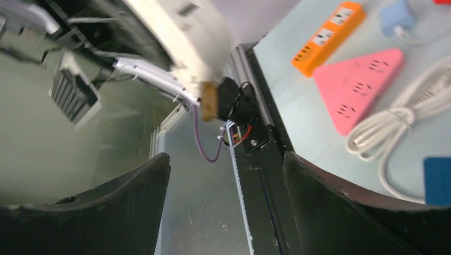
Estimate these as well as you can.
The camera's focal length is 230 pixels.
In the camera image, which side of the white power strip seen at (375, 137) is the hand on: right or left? Left
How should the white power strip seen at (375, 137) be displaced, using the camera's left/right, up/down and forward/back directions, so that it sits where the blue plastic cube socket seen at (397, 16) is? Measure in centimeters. Right 6.0 cm, then up 19.6 cm, then forward 3.7 cm
